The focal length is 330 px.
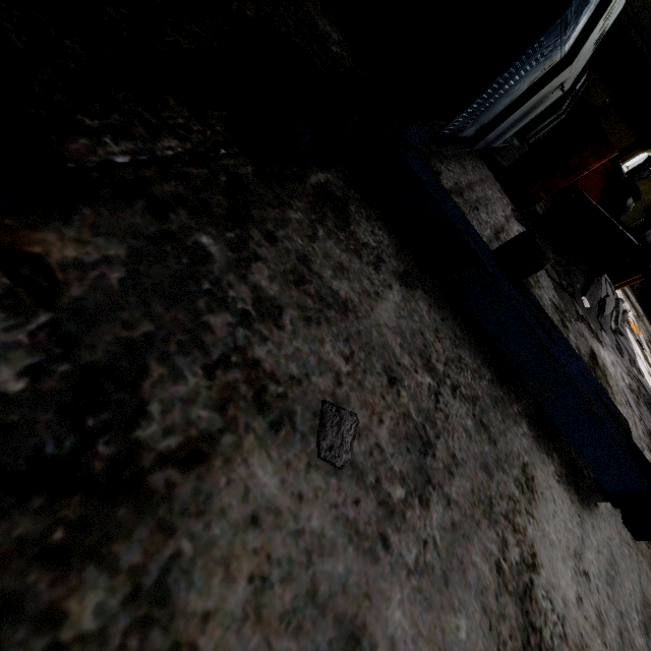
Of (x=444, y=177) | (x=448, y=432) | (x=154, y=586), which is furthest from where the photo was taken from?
(x=444, y=177)

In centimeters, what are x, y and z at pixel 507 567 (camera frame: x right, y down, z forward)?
(60, 80, 108)

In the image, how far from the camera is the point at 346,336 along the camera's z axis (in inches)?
41.6

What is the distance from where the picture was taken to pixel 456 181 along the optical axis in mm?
2754

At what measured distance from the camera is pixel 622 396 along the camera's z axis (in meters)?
3.30

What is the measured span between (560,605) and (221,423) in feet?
4.66

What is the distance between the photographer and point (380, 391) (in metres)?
1.05

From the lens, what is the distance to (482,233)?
8.50 ft

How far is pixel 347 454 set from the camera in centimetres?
83

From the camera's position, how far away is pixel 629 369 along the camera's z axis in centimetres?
425

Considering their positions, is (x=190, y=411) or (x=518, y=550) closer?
(x=190, y=411)

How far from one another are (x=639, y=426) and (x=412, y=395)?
3554mm

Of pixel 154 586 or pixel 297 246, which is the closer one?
pixel 154 586

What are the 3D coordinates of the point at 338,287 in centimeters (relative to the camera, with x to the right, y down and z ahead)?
(4, -13, 114)

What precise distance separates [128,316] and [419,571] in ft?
3.10

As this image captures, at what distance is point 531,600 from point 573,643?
0.84 feet

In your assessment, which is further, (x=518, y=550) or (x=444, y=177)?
(x=444, y=177)

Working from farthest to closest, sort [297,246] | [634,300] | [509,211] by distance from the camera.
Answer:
1. [634,300]
2. [509,211]
3. [297,246]

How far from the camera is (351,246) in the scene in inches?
51.3

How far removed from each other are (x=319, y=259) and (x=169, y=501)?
32.4 inches

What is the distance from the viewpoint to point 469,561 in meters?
0.98

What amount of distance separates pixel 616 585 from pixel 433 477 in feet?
4.35

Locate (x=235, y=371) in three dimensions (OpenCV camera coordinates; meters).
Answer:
(-0.21, 0.11, 0.76)
